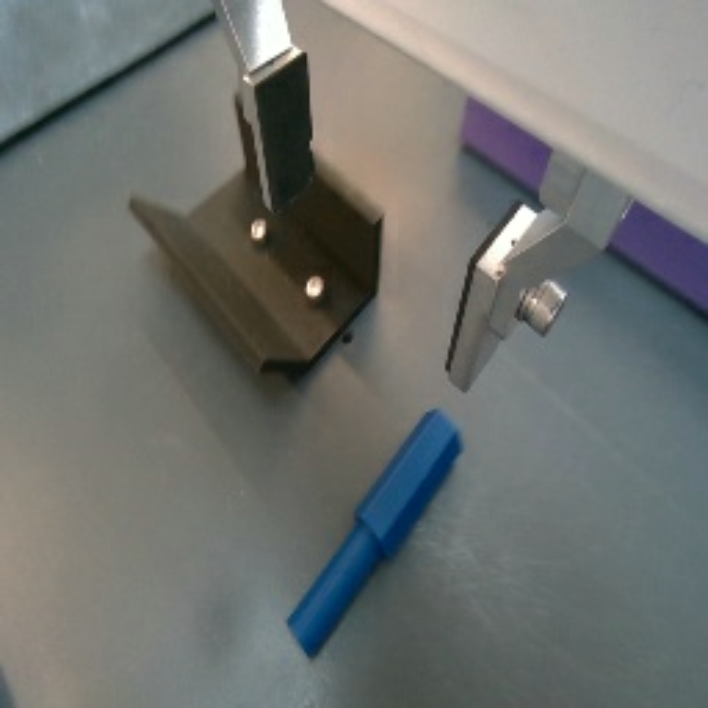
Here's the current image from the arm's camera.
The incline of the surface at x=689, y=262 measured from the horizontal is 89 deg.
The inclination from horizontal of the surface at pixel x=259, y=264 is 0 deg.
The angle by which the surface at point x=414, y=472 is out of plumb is 86 deg.
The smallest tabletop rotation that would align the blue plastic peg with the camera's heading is 43 deg.
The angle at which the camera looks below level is 58 deg.
